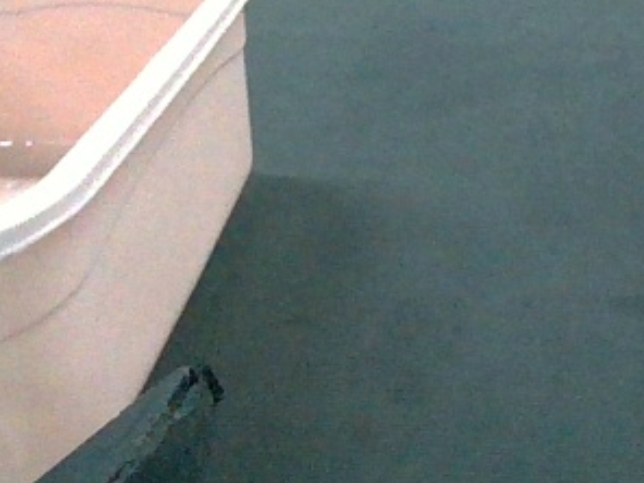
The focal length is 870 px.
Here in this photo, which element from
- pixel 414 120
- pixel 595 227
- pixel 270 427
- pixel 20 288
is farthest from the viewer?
pixel 414 120

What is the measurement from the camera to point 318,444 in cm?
39.6

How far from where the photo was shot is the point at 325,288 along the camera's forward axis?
48.7cm

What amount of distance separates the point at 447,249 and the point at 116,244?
209 millimetres

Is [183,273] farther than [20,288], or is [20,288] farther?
[183,273]

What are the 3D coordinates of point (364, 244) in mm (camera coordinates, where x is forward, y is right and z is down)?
(519, 26, 2)

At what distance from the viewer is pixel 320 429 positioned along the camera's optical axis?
0.402 metres

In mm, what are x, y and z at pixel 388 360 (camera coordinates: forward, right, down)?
(435, 33, 59)

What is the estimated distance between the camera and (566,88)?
68.6 centimetres

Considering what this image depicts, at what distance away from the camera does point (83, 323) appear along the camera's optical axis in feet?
1.144

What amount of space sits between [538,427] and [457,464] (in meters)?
0.041

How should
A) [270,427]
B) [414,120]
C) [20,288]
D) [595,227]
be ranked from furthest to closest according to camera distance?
[414,120] > [595,227] > [270,427] > [20,288]

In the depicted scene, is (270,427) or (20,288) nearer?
(20,288)

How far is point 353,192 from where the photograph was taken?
0.570 m

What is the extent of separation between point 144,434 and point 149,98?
26.9 cm

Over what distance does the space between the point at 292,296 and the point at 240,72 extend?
0.420 ft

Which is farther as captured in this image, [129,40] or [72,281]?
[129,40]

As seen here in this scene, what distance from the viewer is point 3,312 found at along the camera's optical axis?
0.306 metres

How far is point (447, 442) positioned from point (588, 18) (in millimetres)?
561

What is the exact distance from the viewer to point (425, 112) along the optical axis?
0.669 meters

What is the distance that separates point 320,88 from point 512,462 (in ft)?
1.370

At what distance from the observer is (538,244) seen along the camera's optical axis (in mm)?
503

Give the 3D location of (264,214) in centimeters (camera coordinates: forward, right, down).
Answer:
(55.6, -3.4, -1.7)
